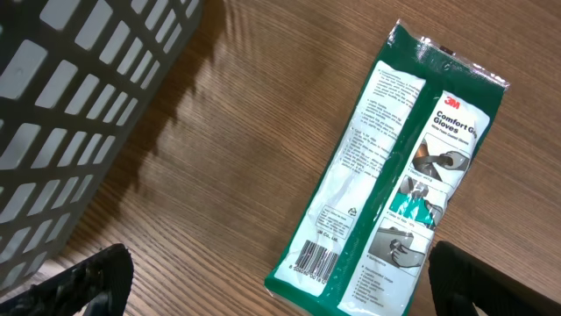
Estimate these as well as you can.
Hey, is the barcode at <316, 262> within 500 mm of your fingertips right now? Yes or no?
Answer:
yes
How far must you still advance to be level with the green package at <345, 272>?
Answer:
about 124 mm
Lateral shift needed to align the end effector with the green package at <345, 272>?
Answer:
right by 61 mm
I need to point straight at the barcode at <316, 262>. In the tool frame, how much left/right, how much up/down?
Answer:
right by 33 mm; down by 133 mm
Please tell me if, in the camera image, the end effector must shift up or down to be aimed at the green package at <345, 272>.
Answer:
down
